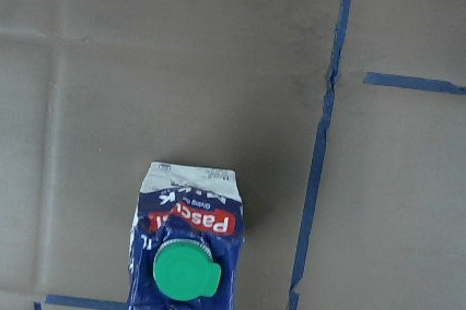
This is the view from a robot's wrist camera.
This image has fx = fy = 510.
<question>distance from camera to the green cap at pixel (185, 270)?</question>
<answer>About 265 mm.</answer>
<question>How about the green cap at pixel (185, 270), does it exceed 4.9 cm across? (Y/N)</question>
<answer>N.</answer>
